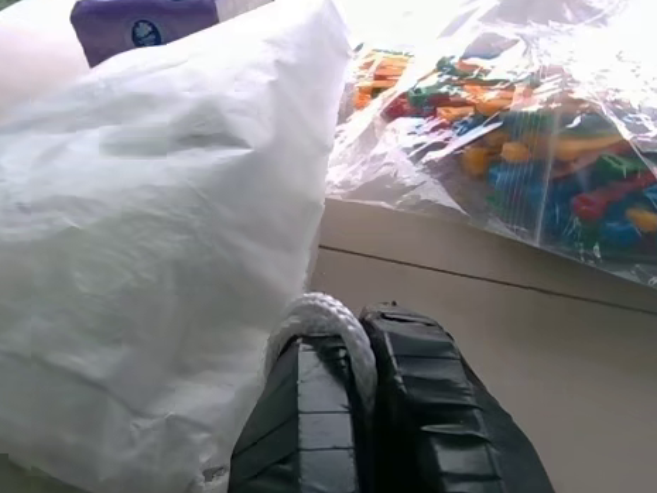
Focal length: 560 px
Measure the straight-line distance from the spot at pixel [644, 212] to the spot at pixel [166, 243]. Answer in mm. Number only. 143
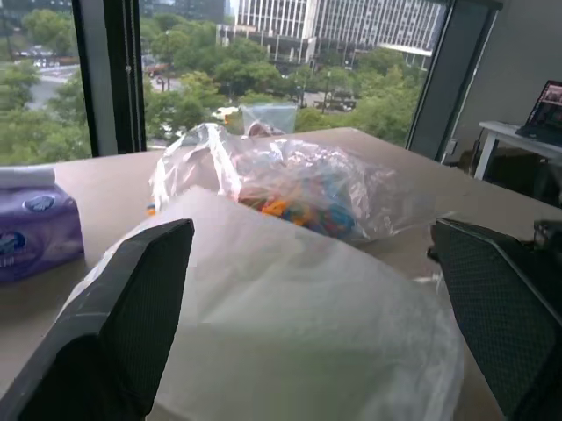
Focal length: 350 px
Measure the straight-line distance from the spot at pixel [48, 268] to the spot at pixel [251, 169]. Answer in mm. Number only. 209
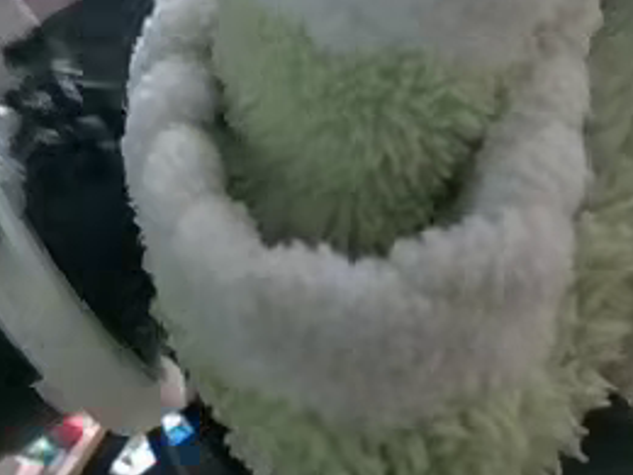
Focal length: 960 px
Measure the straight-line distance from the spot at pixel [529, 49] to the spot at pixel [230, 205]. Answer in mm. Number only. 21
